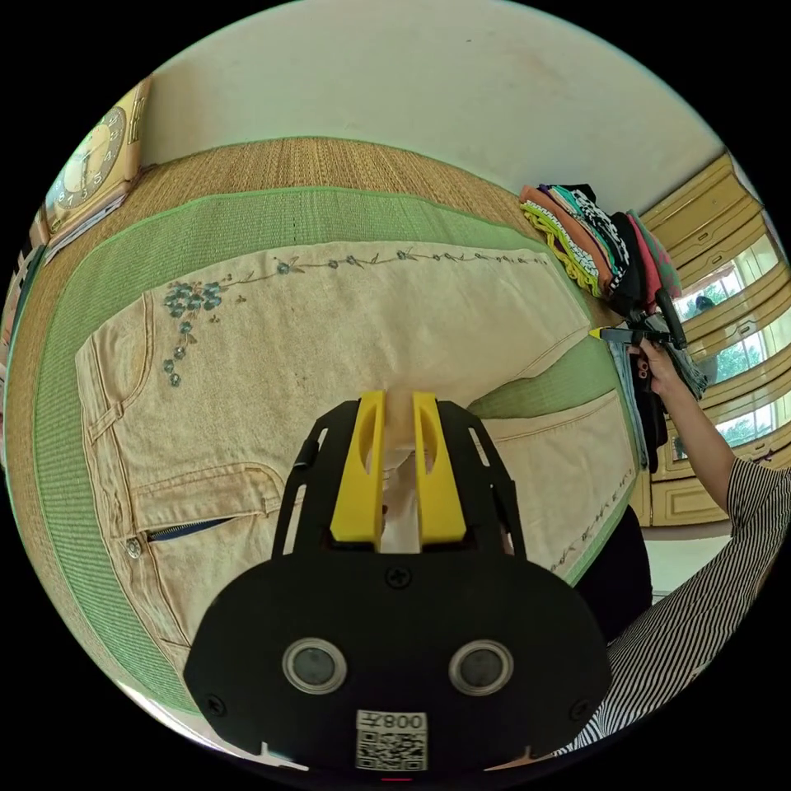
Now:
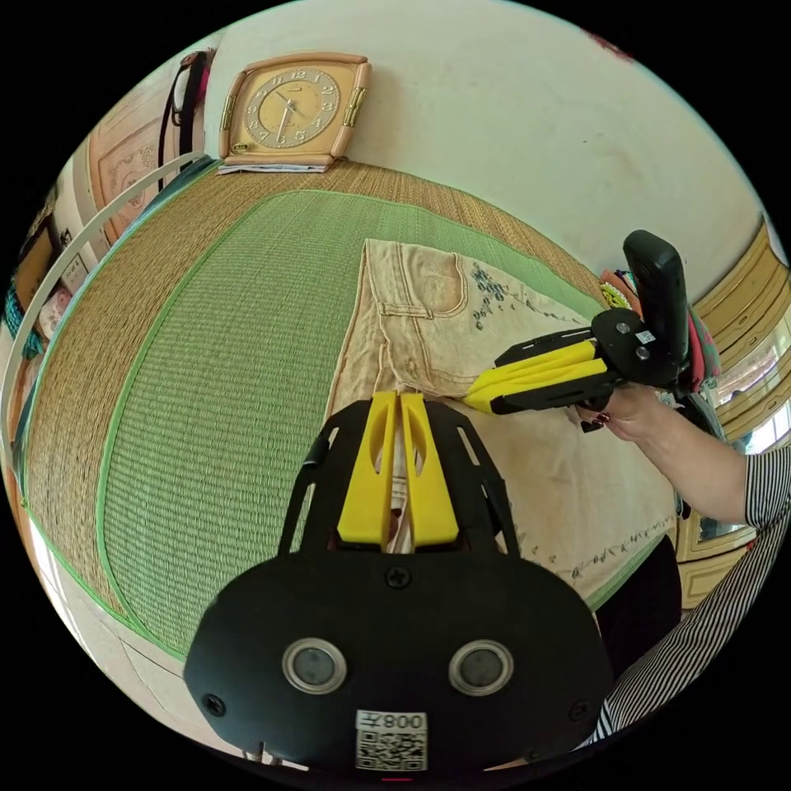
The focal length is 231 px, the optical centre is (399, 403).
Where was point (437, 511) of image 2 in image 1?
moved
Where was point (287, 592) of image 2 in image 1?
on the gripper
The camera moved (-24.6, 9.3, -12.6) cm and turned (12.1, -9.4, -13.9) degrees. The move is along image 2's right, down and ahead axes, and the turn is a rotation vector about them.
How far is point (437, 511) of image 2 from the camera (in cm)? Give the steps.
Same point in image 1: it moved, so can't triangulate
Depth by eye: about 6.8 cm
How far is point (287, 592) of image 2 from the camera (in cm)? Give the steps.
Same point in image 1: it moves with the camera, so can't triangulate
Depth by eye: about 4.1 cm
